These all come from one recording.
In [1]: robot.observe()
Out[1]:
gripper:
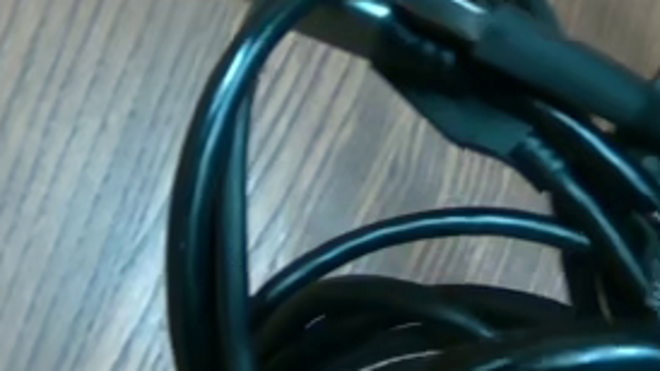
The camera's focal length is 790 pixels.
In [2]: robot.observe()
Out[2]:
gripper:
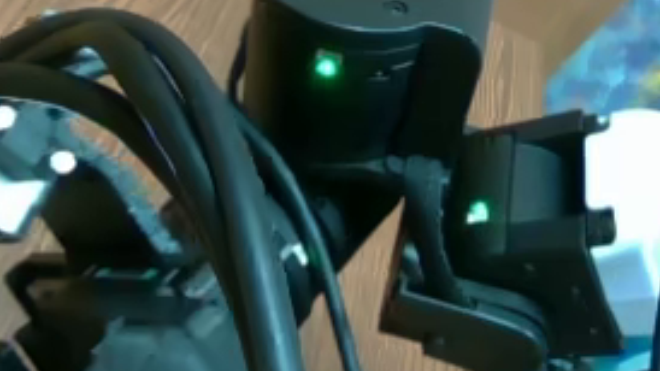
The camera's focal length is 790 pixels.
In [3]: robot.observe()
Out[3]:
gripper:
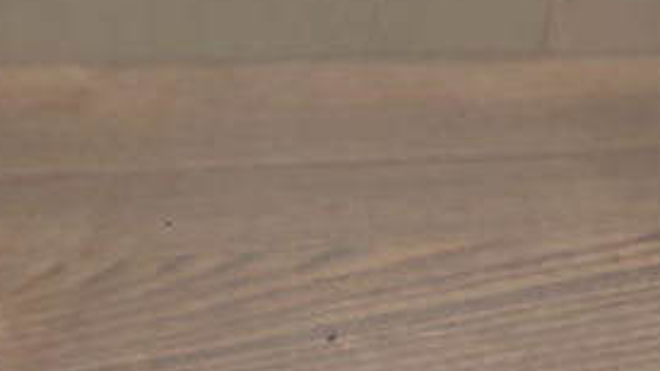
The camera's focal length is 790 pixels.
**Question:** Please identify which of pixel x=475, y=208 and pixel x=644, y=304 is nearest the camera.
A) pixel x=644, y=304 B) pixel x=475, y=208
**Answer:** A) pixel x=644, y=304

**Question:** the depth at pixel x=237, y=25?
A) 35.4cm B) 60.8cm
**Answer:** B) 60.8cm

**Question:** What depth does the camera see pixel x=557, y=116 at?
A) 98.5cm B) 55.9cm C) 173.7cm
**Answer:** B) 55.9cm

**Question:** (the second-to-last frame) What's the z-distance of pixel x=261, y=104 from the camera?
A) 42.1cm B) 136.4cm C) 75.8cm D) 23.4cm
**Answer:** D) 23.4cm

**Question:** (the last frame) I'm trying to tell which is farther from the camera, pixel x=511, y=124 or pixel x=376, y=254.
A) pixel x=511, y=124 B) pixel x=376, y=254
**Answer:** A) pixel x=511, y=124

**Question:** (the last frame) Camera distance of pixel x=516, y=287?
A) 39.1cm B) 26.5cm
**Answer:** A) 39.1cm

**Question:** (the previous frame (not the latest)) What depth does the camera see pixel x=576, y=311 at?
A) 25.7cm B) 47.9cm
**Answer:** A) 25.7cm

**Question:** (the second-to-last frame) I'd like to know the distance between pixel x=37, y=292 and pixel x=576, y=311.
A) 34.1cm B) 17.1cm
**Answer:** B) 17.1cm

